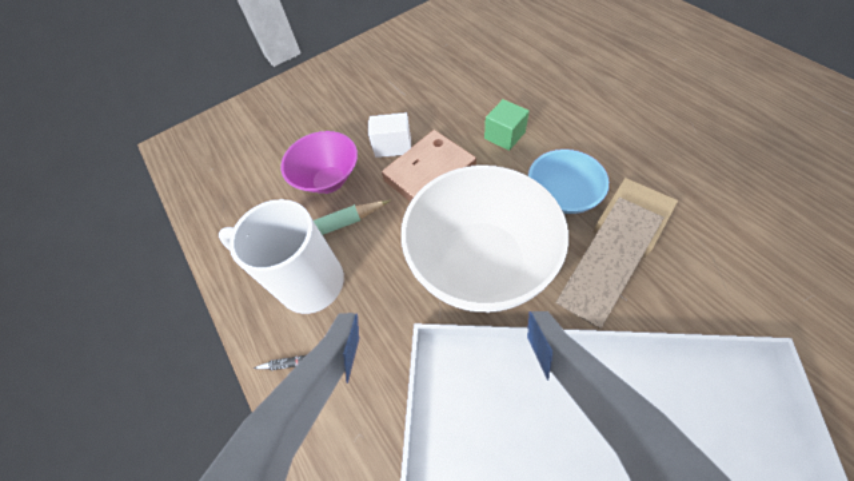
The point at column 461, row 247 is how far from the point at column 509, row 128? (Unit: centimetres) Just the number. 15.2
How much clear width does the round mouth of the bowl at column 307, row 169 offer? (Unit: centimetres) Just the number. 8.3
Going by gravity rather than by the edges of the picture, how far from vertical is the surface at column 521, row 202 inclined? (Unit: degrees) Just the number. 26
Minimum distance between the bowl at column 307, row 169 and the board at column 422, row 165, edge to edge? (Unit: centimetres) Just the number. 3.2
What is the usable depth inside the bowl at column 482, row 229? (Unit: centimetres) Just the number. 5.7
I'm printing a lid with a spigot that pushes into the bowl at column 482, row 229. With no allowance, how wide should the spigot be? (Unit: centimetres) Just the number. 14.2
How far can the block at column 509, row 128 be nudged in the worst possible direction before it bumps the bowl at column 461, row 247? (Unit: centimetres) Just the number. 8.0
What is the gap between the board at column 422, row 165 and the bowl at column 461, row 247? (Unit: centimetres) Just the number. 2.3
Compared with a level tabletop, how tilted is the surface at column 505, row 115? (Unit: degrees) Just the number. 1
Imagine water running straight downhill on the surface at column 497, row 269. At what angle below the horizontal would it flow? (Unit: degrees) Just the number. 0
